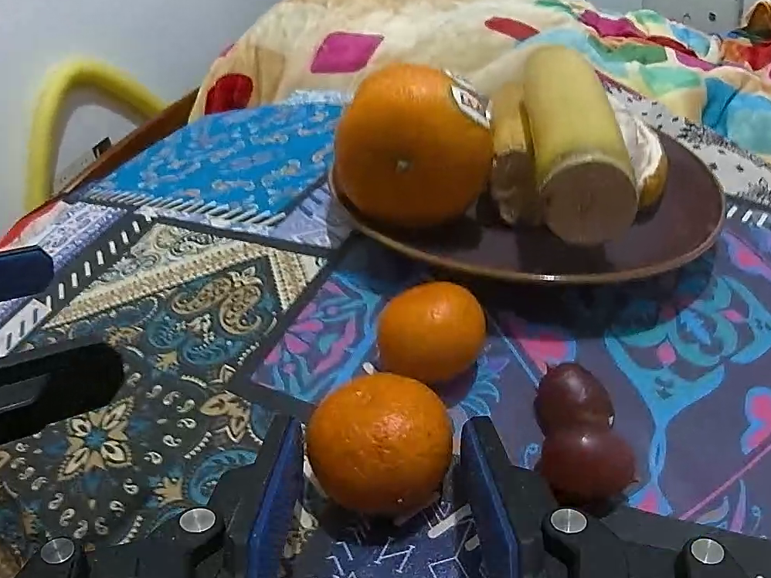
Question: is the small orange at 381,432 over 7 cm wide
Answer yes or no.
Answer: no

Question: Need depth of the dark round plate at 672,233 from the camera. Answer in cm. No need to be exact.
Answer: The camera is 17 cm from the dark round plate at 672,233.

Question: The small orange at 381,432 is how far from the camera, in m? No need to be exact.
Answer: Close to 0.10 m.

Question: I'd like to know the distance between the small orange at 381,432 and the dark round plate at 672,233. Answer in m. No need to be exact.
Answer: Roughly 0.16 m in a straight line.

